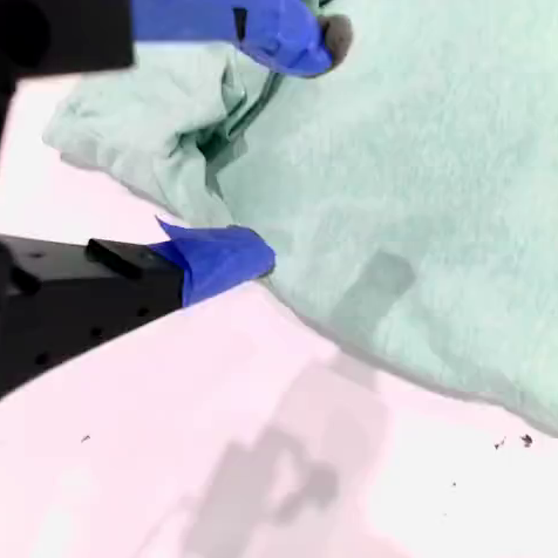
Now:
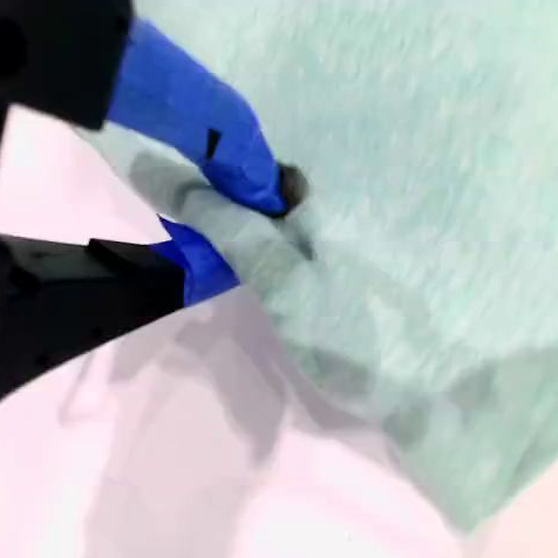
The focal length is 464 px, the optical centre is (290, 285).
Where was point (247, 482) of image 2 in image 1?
[315, 521]
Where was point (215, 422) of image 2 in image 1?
[288, 479]
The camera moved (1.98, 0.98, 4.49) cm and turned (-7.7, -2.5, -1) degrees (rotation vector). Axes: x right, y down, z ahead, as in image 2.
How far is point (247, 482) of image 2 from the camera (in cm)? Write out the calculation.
Match in image 1: (315, 521)
Lens distortion: small
With the camera's turn undone = (315, 521) rotated by (7.7, 2.5, 1) degrees = (330, 448)
Disparity in x = 330 - 247 = 83 px
Pixels from centre = 330 - 290 = 40 px
Depth = (focal length * move right - pixels from centre * move ahead) / disparity = (464 * 1.98 - 40 * 4.49) / 83 = (918.72 - 179.6) / 83 = 739.12 / 83 = 8.9 cm
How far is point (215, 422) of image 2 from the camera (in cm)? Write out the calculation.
Match in image 1: (288, 479)
Lens distortion: small
With the camera's turn undone = (288, 479) rotated by (7.7, 2.5, 1) degrees = (305, 409)
Disparity in x = 305 - 215 = 90 px
Pixels from centre = 305 - 290 = 15 px
Depth = (focal length * move right - pixels from centre * move ahead) / disparity = (464 * 1.98 - 15 * 4.49) / 90 = (918.72 - 67.35) / 90 = 851.37 / 90 = 9.5 cm
